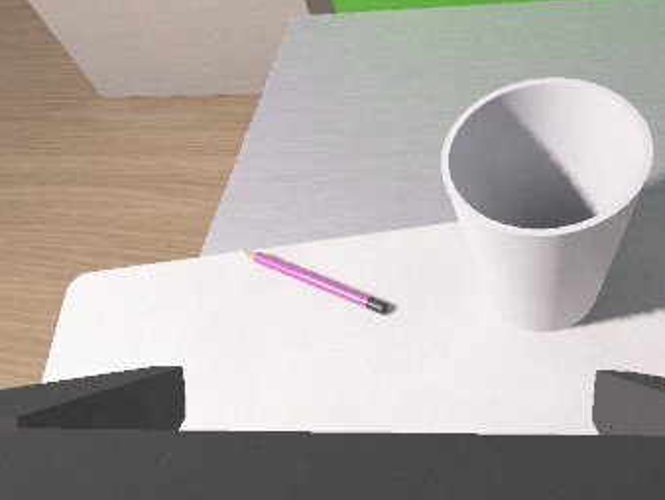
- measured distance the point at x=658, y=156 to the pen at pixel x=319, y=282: 21.0 centimetres
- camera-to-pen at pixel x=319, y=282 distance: 37.0 centimetres
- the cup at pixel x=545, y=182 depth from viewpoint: 31.5 centimetres
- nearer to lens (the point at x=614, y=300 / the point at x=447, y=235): The point at x=614, y=300
